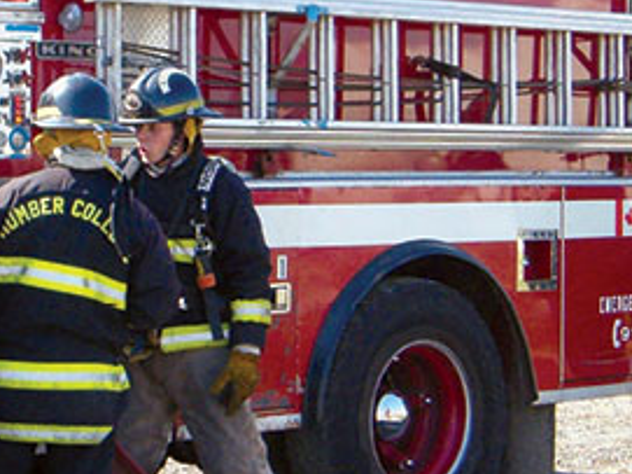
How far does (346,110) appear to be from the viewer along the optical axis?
7.65 metres

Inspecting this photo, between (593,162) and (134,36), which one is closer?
(134,36)

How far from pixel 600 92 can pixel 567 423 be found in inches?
138

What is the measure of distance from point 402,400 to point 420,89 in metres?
1.29

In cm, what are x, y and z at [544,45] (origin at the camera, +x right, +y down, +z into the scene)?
(100, -84, 841)

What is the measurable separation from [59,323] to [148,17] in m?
1.63

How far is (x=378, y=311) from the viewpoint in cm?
742

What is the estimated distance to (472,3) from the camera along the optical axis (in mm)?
8120

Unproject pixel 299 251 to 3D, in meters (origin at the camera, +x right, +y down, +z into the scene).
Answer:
(-0.06, 0.05, 7.18)

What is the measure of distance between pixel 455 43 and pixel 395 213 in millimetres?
883

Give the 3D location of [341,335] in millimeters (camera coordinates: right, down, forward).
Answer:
(97, 372, 7247)

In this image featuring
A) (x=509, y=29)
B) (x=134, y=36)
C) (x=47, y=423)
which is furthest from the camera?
(x=509, y=29)

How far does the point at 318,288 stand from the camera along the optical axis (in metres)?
7.24

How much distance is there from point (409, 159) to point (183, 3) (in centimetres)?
138

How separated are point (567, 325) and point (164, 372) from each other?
2394 millimetres

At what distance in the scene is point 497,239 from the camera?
791 cm

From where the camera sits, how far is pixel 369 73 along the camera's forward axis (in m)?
7.76

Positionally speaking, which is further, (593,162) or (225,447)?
(593,162)

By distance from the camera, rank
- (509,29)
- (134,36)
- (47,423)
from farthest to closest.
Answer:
(509,29)
(134,36)
(47,423)

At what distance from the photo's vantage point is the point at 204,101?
681 cm

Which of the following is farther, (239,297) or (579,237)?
(579,237)

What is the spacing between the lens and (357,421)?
736 cm

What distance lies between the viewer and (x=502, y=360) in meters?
8.13
